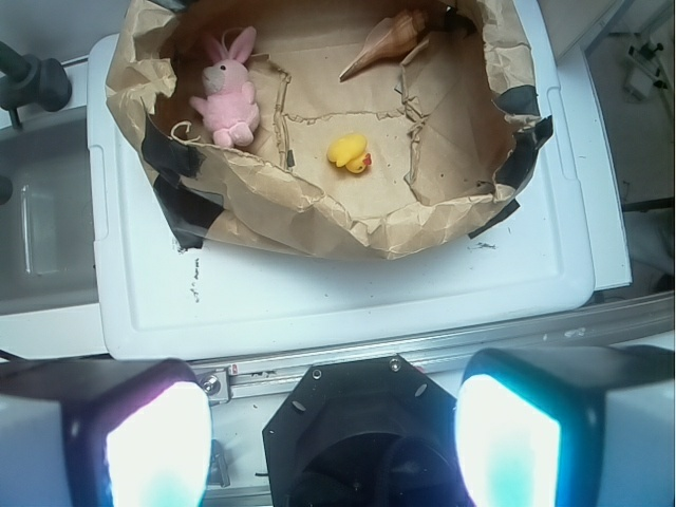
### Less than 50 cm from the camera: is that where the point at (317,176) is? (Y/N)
Y

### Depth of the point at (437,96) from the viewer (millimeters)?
286 mm

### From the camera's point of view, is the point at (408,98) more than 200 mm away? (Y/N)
Y

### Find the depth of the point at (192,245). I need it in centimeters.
29.2 cm

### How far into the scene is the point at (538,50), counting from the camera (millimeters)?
298 mm

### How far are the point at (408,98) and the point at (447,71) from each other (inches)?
1.5 in

